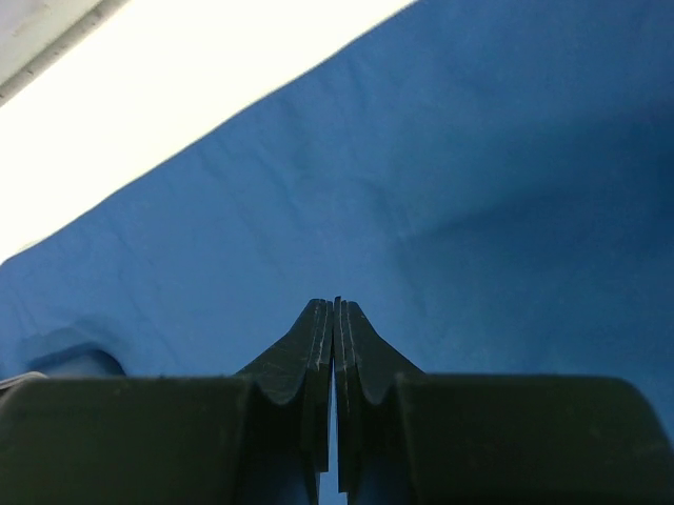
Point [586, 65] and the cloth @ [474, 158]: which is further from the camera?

The cloth @ [474, 158]

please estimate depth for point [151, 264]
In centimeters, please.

~25.7 cm

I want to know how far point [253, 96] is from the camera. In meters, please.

~0.196 m

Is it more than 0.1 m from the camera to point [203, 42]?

Yes

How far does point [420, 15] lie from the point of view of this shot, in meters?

~0.153 m

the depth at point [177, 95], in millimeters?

~215 mm

